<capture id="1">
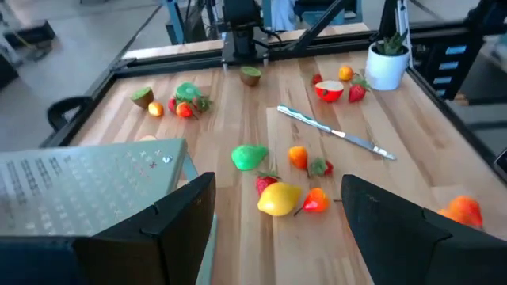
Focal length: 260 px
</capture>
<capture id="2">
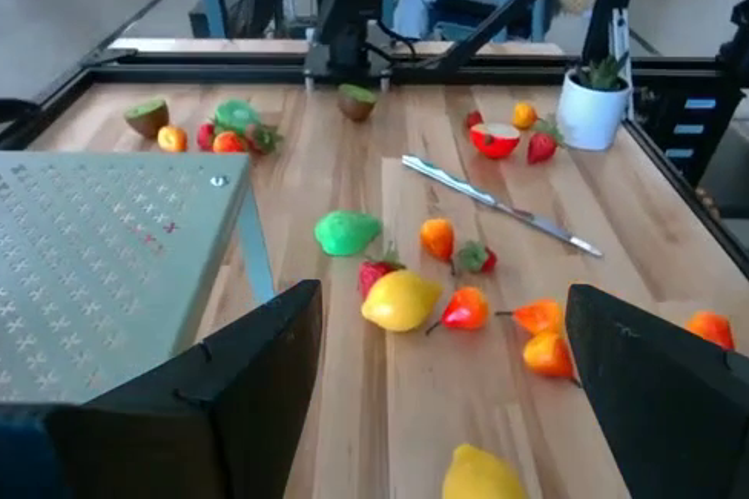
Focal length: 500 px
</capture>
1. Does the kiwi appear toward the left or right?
left
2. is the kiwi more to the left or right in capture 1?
left
